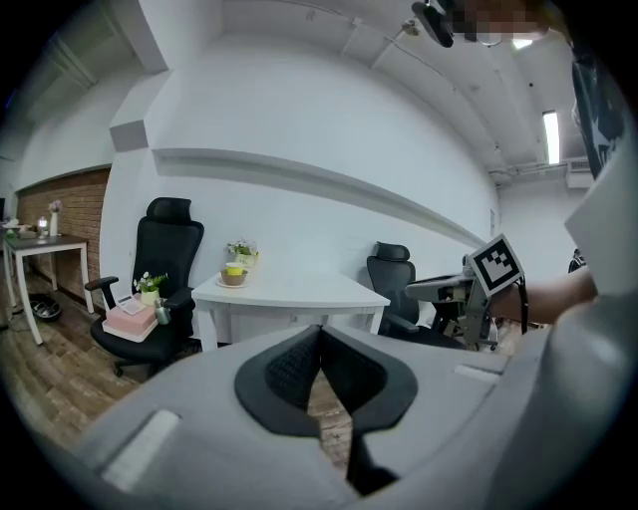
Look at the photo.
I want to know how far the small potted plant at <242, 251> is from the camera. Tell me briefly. In camera coordinates, the small potted plant at <242, 251> has a depth of 34.8 in.
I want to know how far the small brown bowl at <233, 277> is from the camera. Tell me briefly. In camera coordinates, the small brown bowl at <233, 277> has a depth of 21.0 in.
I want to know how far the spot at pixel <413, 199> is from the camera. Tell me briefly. In camera coordinates, the spot at pixel <413, 199> has a depth of 48.5 in.
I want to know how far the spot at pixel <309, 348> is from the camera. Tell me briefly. In camera coordinates, the spot at pixel <309, 348> has a depth of 3.5 in.
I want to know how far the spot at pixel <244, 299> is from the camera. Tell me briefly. In camera coordinates, the spot at pixel <244, 299> has a depth of 18.4 in.
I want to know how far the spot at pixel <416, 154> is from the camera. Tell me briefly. In camera coordinates, the spot at pixel <416, 154> has a depth of 48.0 in.
